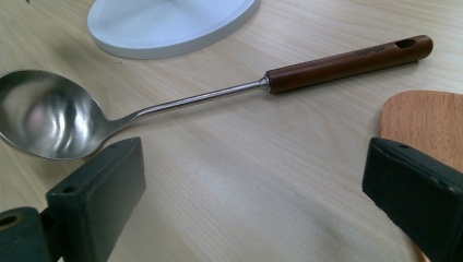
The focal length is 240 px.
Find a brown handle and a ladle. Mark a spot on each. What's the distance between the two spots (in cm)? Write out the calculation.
Brown handle: pixel (398, 52), depth ≈ 17.3 cm
Ladle: pixel (55, 126), depth ≈ 16.2 cm
Offset in the image plane ≈ 25.0 cm
Depth offset = 17.3 − 16.2 = 1.1 cm
Total distance = √(offset in the image plane² + depth offset²) = √(25.0² + 1.1²) = 25.0 cm
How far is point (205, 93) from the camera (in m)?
0.181
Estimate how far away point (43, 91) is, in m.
0.163
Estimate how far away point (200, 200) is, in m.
0.144
